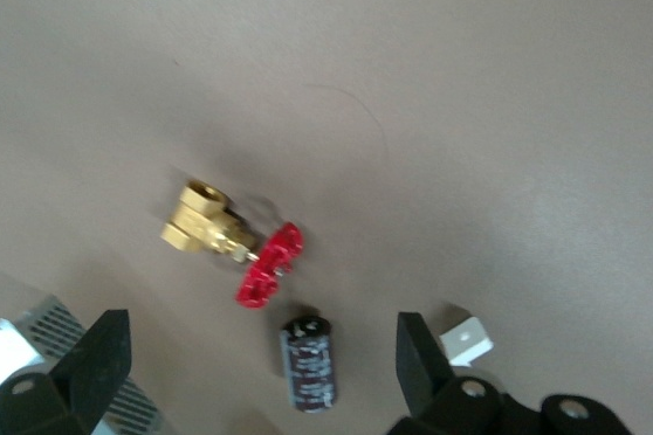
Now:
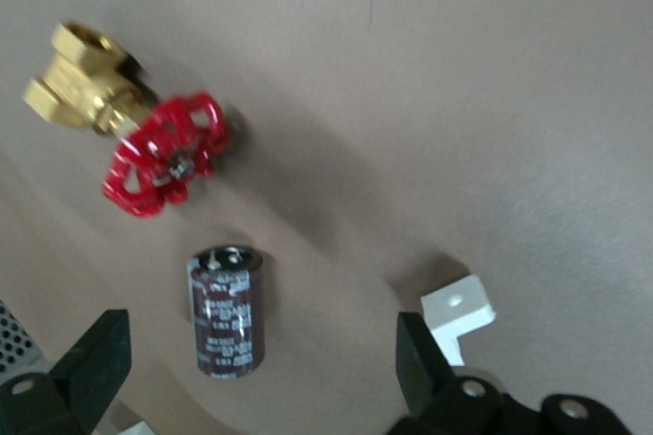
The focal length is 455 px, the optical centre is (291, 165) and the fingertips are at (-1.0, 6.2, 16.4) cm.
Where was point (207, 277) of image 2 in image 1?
[298, 343]
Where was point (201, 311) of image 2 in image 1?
[296, 367]
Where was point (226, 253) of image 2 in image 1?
[304, 323]
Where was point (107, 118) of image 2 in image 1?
[224, 245]
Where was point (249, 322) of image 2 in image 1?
[330, 370]
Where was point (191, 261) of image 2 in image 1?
[282, 332]
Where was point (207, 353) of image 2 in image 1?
[302, 396]
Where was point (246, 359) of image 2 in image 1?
[329, 397]
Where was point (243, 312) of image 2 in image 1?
[326, 364]
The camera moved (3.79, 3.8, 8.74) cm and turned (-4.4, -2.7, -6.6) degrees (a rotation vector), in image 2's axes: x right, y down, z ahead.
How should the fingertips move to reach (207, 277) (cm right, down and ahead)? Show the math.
Match in image 1: (298, 343)
Lens distortion: small
Corrected for the turn = (298, 343) rotated by (4.4, 2.7, 6.6) degrees = (301, 305)
Disparity in x = 301 - 207 = 94 px
Pixels from centre = 301 - 291 = 10 px
Depth = (focal length * move right - pixels from centre * move ahead) / disparity = (455 * 3.79 - 10 * 8.74) / 94 = (1724.45 - 87.4) / 94 = 1637.05 / 94 = 17.4 cm
Right of the camera = (x - centre x) * depth / focal length = (207 - 291) * 17.4 / 455 = -3.2 cm
Down from the camera = (y - centre y) * depth / focal length = (277 - 165) * 17.4 / 455 = 4.3 cm
Offset = (right, down, depth) - fingertips = (-3.2, 4.3, 17.4) - (-1.0, 6.2, 16.4) = (-2.2, -1.9, 1.0) cm
Between the fingers? no
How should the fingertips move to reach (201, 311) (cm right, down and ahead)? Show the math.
Match in image 1: (296, 367)
Lens distortion: small
Corrected for the turn = (296, 367) rotated by (4.4, 2.7, 6.6) degrees = (296, 327)
Disparity in x = 296 - 201 = 95 px
Pixels from centre = 296 - 291 = 5 px
Depth = (focal length * move right - pixels from centre * move ahead) / disparity = (455 * 3.79 - 5 * 8.74) / 95 = (1724.45 - 43.7) / 95 = 1680.75 / 95 = 17.7 cm
Right of the camera = (x - centre x) * depth / focal length = (201 - 291) * 17.7 / 455 = -3.5 cm
Down from the camera = (y - centre y) * depth / focal length = (311 - 165) * 17.7 / 455 = 5.7 cm
Offset = (right, down, depth) - fingertips = (-3.5, 5.7, 17.7) - (-1.0, 6.2, 16.4) = (-2.5, -0.5, 1.3) cm
Between the fingers? maybe
